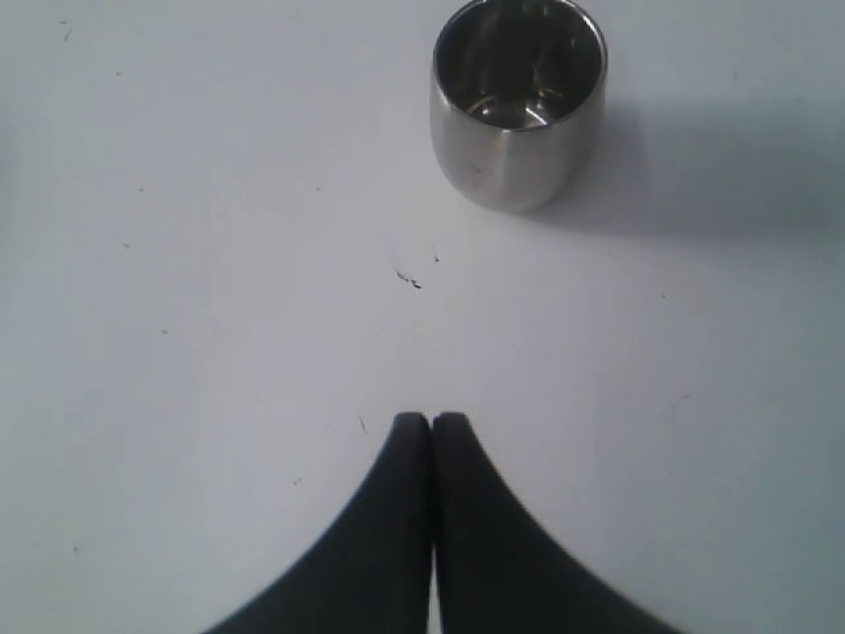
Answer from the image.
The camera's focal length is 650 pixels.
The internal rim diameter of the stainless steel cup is 6.4 centimetres.
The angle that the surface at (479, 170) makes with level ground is 89°.
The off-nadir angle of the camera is 21°.
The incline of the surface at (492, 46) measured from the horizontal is 86°.
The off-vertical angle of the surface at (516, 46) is 5°.
